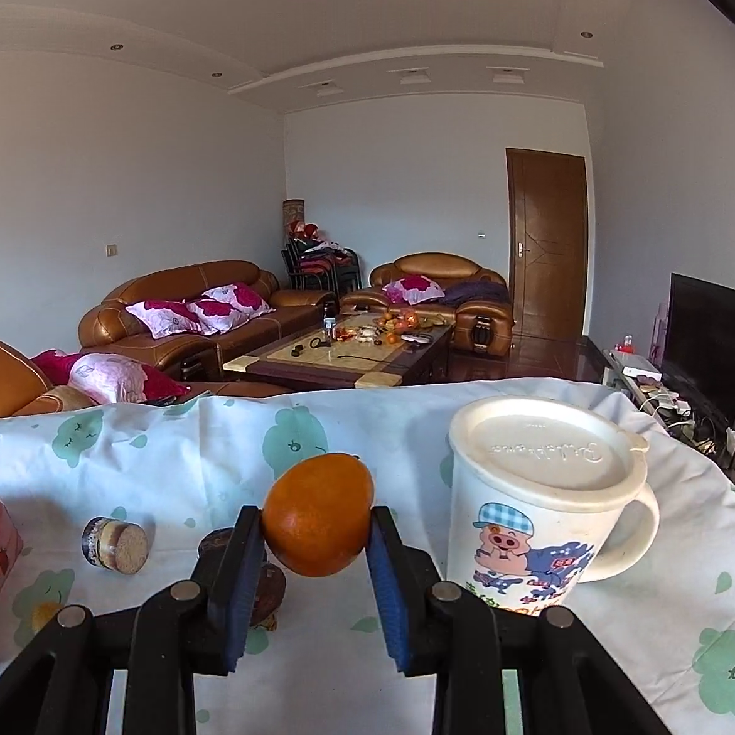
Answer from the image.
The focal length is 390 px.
The picture puts the orange at (315, 513) at a depth of 109 mm.
Width-wise, the orange at (315, 513) comes in at 33 mm.
From the viewpoint of this photo, the white mug is 135 mm away.
